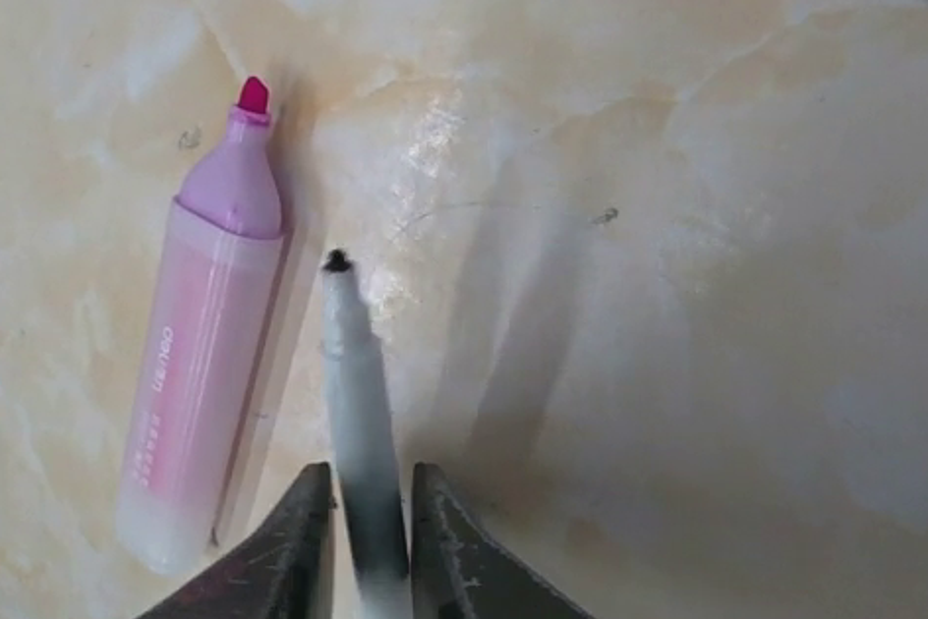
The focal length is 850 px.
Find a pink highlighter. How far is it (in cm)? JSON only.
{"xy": [223, 254], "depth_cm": 15.2}
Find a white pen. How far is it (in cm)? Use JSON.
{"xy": [354, 378], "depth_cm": 11.9}
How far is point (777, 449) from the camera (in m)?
0.12
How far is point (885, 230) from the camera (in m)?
0.11
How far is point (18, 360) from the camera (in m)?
0.21
